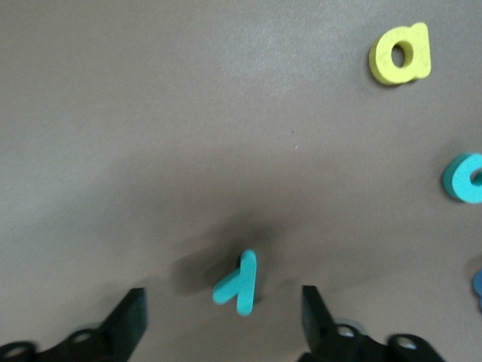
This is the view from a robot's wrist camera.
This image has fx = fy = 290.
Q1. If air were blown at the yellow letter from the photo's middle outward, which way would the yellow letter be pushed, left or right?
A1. right

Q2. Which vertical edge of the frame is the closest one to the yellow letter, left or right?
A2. right

